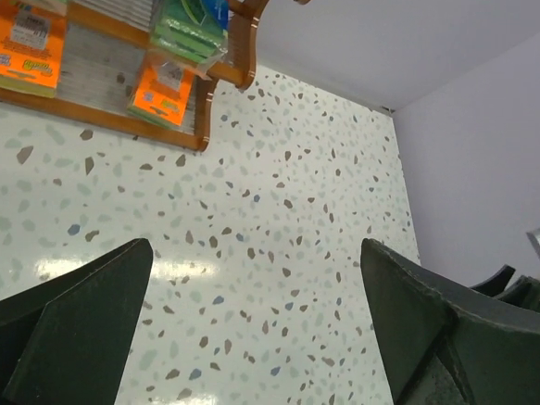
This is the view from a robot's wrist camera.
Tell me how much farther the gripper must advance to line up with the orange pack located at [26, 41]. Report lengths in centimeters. Roughly 32.9 cm.
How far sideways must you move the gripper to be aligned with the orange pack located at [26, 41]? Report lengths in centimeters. 28.3 cm to the left.
